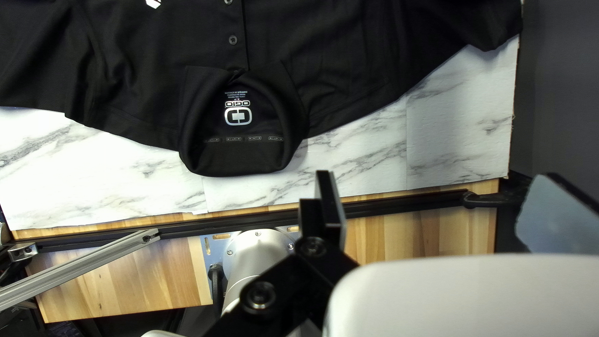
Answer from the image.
Is the point at (115, 23) farther from the camera than the point at (528, 285), or is it the other way around?
Answer: the point at (115, 23)
Is the point at (341, 240) farther from the camera than the point at (407, 83), or is it the other way around?
Answer: the point at (407, 83)
camera to the point at (19, 135) distance pls
Answer: 0.481 meters
Guess how far the point at (374, 231) is from the lens.
Answer: 0.563 meters
What's the camera's distance to the point at (430, 84)?
Answer: 0.503 meters
How far is the point at (528, 285) located from the point at (19, 135)?
Answer: 0.604 meters
